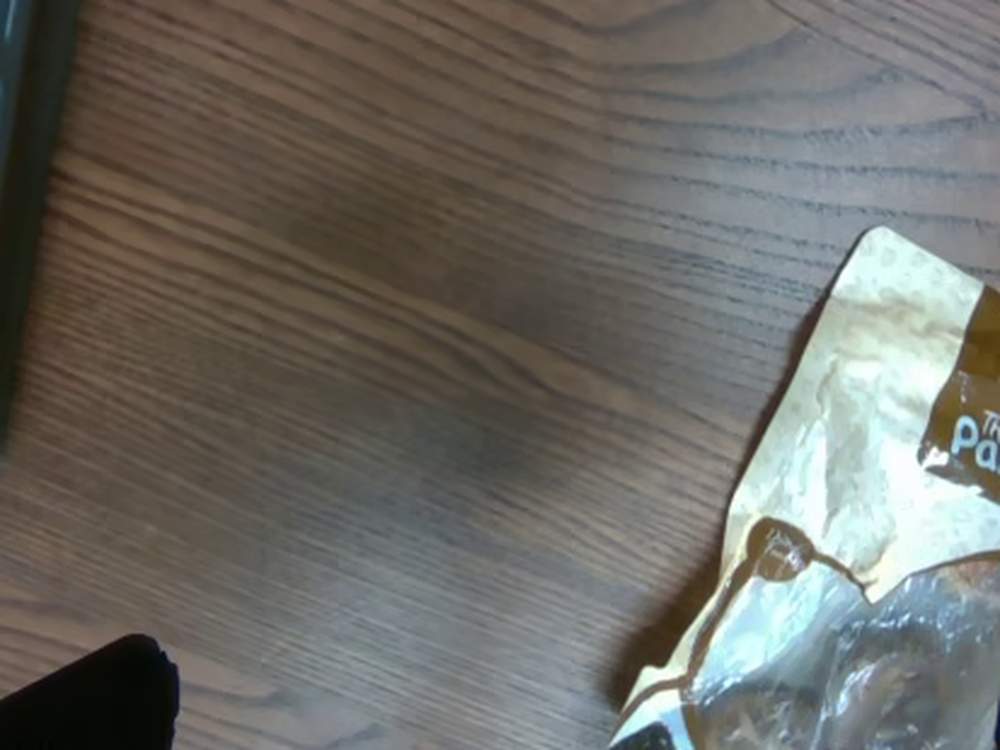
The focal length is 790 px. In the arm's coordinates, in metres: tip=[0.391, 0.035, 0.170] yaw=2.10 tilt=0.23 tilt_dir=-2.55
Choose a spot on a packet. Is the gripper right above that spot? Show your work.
Packet: pixel (993, 472)
Where the gripper would land: (580, 388)
Offset right in the picture ≈ 0.132 m
Offset up in the picture ≈ -0.020 m
Picture right, in the arm's axes = (cos(yaw), sin(yaw)) = (cos(2.10), sin(2.10)) = (-0.505, 0.863)
Picture up, in the arm's axes = (-sin(yaw), cos(yaw)) = (-0.863, -0.505)
Move = offset right · picture right + offset up · picture up = 0.132 · (-0.505, 0.863) + (-0.020) · (-0.863, -0.505) = (-0.049, 0.124) m
Goal = tip + move = (0.391, 0.035) + (-0.049, 0.124) = (0.342, 0.159) m
Distance to move = √((-0.049)² + 0.124²) = 0.133 m
Lined up (within 0.02 m)? 0.133 ≥ 0.02, so no
